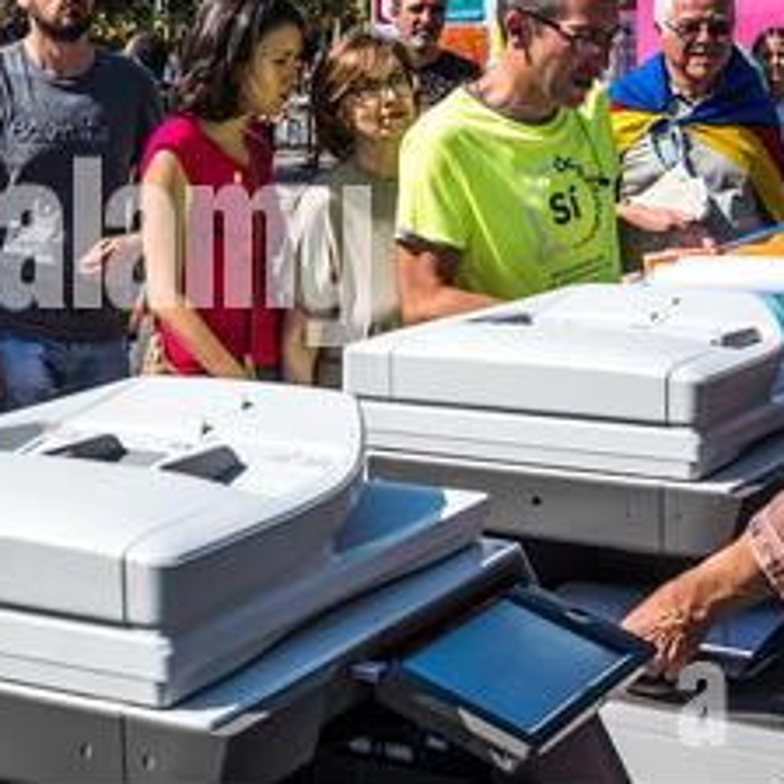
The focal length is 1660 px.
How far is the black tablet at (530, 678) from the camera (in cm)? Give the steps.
Endpoints: (378, 690), (649, 653)
Physical size ≈ 28.1 cm
Size in pixels = √((649 - 378)² + (690 - 653)²) = 274 px
Depth = focal length · physical size / size in pixels = 1660 · 28.1 / 274 = 170.2 cm
